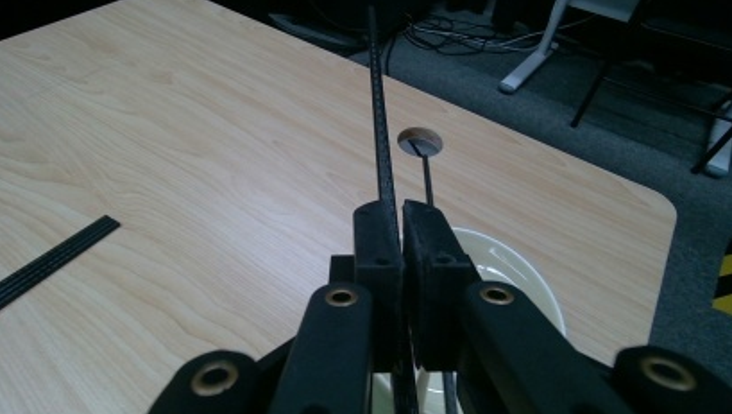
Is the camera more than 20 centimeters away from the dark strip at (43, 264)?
yes
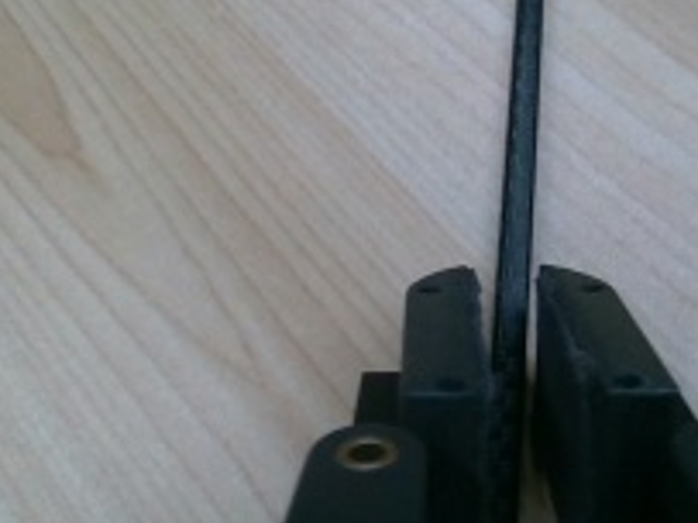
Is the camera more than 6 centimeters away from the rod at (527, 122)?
yes
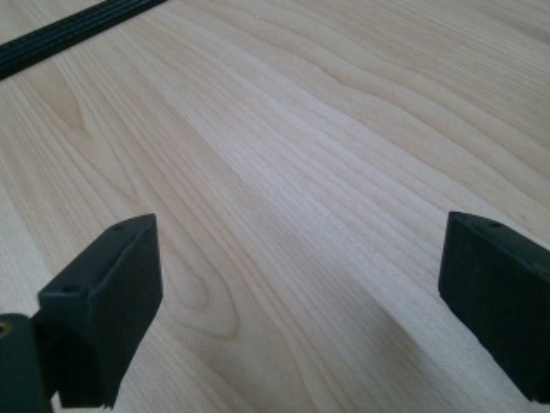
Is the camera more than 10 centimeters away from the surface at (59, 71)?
yes
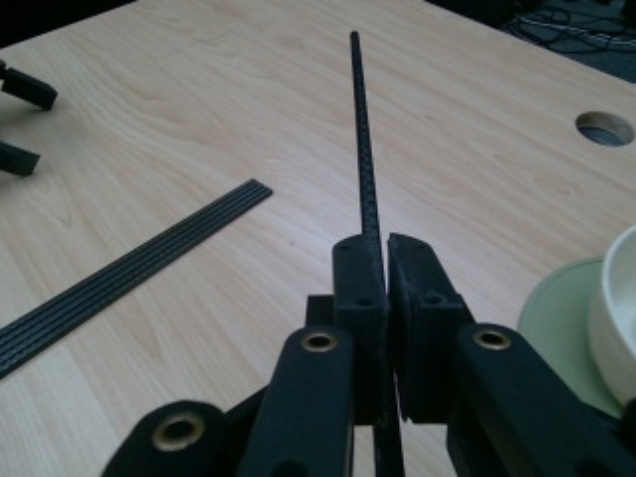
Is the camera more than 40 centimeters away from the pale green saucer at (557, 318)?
no
